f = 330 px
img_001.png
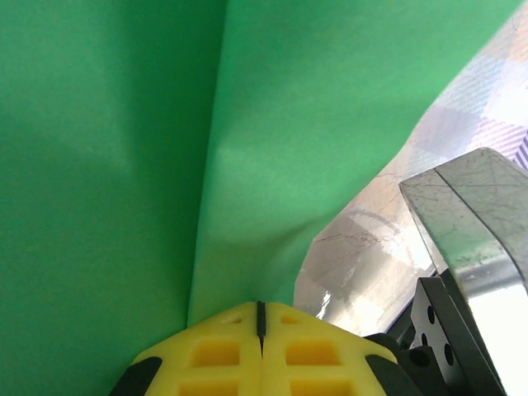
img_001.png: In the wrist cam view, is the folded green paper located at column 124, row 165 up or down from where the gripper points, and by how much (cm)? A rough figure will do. 6 up
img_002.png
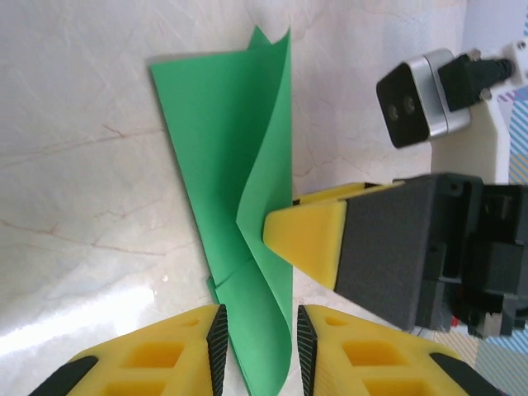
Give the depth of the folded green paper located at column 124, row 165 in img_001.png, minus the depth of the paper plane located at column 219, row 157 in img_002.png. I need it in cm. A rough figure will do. -10
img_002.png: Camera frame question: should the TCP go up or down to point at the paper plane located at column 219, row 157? up
